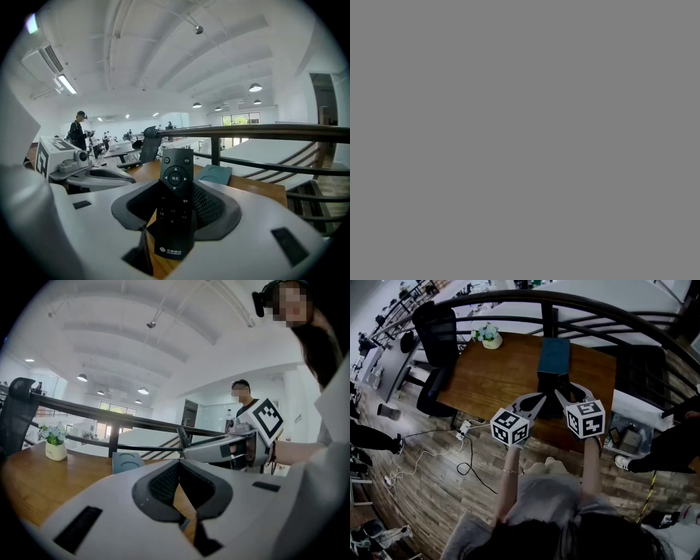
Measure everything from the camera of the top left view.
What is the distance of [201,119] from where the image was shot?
5.598 meters

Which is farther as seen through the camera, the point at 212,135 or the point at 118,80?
the point at 118,80

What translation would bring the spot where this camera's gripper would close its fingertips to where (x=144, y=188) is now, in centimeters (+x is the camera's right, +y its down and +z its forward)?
(-2.3, -0.6, -3.6)

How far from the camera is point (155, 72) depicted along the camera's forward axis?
287.8cm

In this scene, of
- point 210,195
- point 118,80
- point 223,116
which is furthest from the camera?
point 223,116

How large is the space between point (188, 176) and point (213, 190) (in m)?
0.036

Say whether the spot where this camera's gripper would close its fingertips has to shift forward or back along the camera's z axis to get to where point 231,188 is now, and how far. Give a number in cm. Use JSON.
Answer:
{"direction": "back", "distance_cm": 4.3}

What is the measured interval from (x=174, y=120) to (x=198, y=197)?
527.8 centimetres

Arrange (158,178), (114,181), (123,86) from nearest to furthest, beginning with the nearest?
1. (114,181)
2. (158,178)
3. (123,86)

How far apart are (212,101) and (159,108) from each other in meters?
3.769

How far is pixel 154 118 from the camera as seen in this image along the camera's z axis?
503.8 cm

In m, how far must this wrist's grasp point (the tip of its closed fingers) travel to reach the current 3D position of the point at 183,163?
0.028

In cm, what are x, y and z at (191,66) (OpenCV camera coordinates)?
(64.9, -303.3, 276.2)

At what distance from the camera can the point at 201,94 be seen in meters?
4.898

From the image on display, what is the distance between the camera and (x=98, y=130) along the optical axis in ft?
13.074

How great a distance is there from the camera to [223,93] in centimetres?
448.3

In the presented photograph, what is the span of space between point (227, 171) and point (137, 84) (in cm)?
458.4

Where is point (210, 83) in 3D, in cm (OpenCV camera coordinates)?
(189.3, -305.3, 382.7)

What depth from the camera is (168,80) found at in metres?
3.497

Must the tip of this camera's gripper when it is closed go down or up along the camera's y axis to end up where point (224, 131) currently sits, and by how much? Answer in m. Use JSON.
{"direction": "up", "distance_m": 0.103}

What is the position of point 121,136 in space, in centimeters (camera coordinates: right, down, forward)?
(-339.7, -21.5, 464.4)

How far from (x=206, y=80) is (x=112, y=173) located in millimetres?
4958

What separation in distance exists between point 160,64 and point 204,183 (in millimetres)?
3877

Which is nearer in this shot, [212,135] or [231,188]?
[231,188]

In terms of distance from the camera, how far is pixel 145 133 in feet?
4.138

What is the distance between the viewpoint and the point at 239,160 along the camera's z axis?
0.441 metres

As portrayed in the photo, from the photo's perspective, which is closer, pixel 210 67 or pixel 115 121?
pixel 210 67
